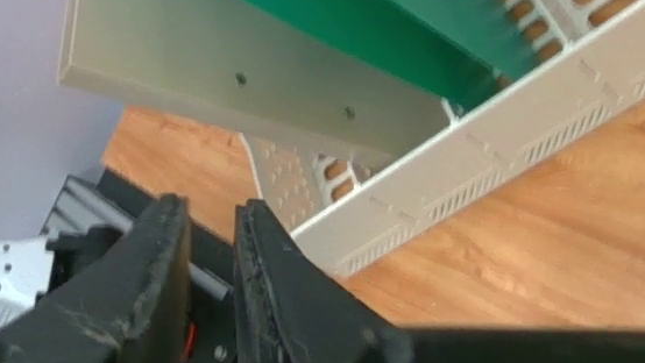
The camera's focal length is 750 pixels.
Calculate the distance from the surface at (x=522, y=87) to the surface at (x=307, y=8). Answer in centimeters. 15.2 cm or so.
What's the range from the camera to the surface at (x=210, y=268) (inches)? 28.8 in or so.
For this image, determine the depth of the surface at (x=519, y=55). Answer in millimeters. Roughly 526 mm.
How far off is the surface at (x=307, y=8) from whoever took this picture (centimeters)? Roughly 39.8 cm from the viewpoint.
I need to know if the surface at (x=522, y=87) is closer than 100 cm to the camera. Yes.
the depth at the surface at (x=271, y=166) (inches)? Roughly 24.0 in.
